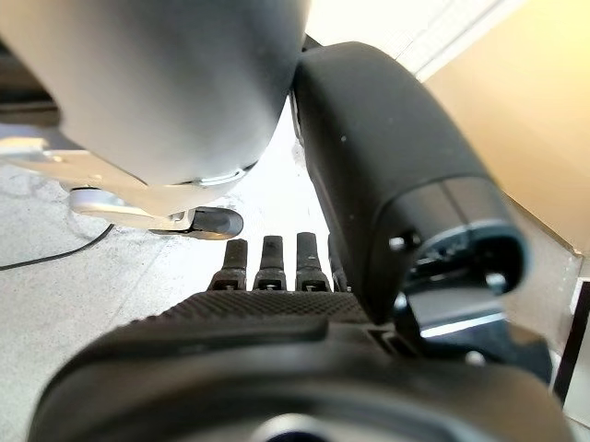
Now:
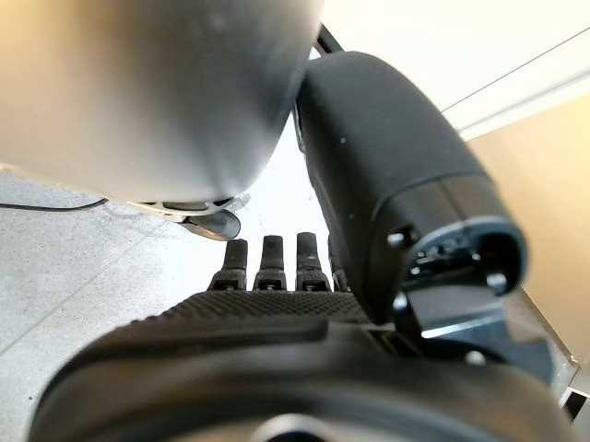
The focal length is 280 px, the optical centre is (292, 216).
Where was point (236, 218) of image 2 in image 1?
[237, 214]
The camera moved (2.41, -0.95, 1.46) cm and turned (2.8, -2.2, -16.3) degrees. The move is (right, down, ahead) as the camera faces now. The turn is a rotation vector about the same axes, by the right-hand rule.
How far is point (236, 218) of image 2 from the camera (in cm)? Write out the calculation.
Same point in image 1: (237, 214)
Lens distortion: small
Corrected for the turn = (237, 214) rotated by (-2.8, 2.2, 16.3) degrees = (249, 214)
Disparity in x = 249 - 236 = 13 px
Pixels from centre = 249 - 292 = -43 px
Depth = (focal length × move right - pixels from centre × move ahead) / disparity = (280 × 2.41 - (-43) × 1.46) / 13 = (674.8 - (-62.78)) / 13 = 737.58 / 13 = 56.7 cm
